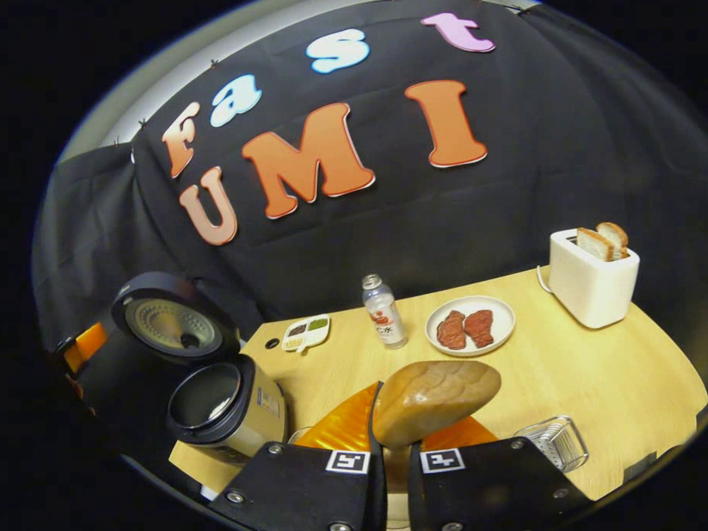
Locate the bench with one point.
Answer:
(590, 377)

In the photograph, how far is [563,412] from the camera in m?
0.199

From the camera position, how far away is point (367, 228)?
715 millimetres

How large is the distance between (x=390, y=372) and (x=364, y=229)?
0.451 m

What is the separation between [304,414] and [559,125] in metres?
1.073

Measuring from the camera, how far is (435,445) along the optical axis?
0.068 meters

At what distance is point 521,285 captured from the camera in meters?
0.550

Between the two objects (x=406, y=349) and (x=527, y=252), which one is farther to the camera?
(x=527, y=252)

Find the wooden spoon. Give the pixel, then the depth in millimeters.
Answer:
[435,399], 62 millimeters

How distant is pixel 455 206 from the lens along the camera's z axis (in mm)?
626

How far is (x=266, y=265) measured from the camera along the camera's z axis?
866 millimetres

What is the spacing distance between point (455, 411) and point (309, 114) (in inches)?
30.11

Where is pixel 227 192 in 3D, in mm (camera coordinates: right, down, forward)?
(-444, -282, 740)

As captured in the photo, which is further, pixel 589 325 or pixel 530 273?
pixel 530 273

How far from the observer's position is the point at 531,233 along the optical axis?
598 millimetres

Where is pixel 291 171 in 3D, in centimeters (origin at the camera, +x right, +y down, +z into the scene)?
(-19.3, -31.4, 66.9)

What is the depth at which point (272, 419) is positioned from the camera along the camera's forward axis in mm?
319

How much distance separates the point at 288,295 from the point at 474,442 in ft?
2.971

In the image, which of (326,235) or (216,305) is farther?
(326,235)
